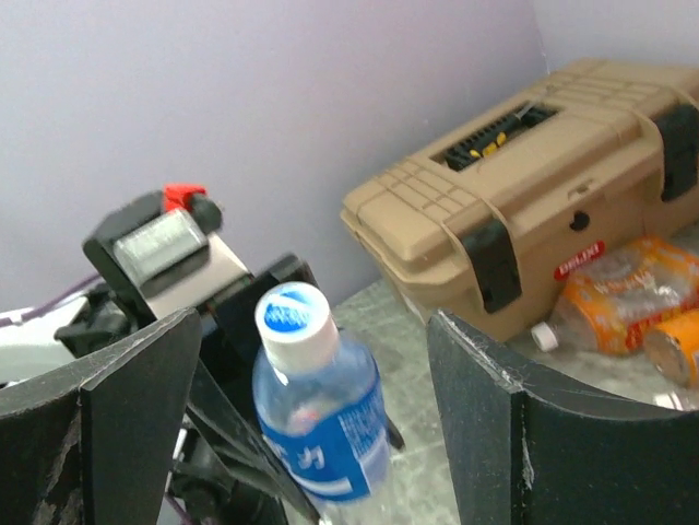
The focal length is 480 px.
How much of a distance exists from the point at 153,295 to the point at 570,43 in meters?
0.77

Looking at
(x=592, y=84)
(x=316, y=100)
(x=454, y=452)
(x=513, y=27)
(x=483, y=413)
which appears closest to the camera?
(x=483, y=413)

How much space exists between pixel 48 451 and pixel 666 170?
648mm

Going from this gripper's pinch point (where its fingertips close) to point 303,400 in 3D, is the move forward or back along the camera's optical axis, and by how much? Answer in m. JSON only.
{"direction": "forward", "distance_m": 0.048}

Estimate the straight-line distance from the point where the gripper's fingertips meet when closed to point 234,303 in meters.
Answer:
0.13

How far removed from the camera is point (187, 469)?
0.49 m

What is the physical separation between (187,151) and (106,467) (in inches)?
25.33

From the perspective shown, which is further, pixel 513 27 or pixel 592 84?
pixel 513 27

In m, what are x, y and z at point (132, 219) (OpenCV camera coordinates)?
(-0.140, -0.028, 0.299)

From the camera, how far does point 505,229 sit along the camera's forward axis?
506mm

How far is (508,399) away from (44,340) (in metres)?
0.40

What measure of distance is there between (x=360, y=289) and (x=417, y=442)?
0.34 meters

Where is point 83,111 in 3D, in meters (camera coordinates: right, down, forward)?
(-0.351, -0.199, 0.607)

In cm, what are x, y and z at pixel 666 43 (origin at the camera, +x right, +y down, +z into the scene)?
(40.3, -27.9, 61.1)

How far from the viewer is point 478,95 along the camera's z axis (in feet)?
2.65

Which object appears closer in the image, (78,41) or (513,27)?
(78,41)

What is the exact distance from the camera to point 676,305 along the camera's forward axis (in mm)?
522

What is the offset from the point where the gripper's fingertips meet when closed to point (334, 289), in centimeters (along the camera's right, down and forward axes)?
(-1.6, 3.0, 70.3)

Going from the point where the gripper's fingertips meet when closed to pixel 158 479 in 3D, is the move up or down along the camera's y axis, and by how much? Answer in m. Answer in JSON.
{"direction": "down", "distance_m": 0.035}

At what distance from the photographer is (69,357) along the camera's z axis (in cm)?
37.2

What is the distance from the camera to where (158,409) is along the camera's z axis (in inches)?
4.41

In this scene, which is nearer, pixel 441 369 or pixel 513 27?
pixel 441 369

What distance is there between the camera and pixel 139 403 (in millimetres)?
101

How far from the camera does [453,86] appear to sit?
30.81 inches

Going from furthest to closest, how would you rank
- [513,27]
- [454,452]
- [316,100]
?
[513,27], [316,100], [454,452]

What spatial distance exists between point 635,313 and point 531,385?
20.54 inches

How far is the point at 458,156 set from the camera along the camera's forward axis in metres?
0.62
